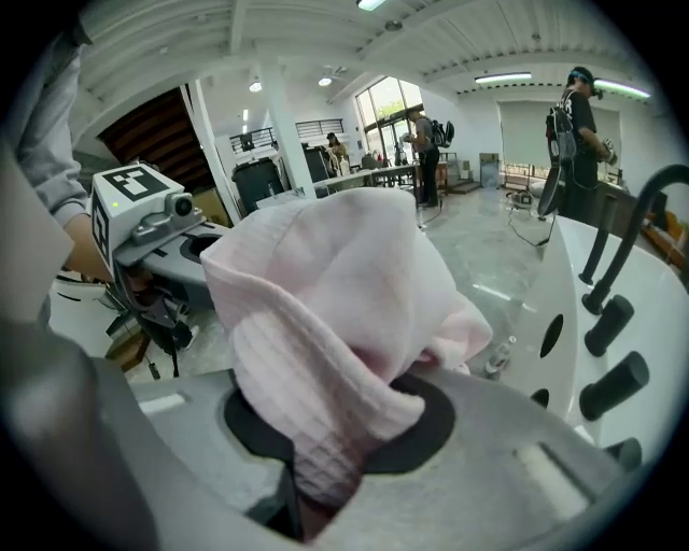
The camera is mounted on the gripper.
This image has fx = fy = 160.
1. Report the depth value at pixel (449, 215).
2.09 meters
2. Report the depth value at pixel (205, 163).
2.14 meters
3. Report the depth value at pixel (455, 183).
3.51 meters
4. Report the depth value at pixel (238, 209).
1.84 meters
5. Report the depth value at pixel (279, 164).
2.11 meters
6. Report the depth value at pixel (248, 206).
1.82 meters
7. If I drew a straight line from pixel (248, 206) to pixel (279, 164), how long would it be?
0.87 meters
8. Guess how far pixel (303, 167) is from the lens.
1.71 meters
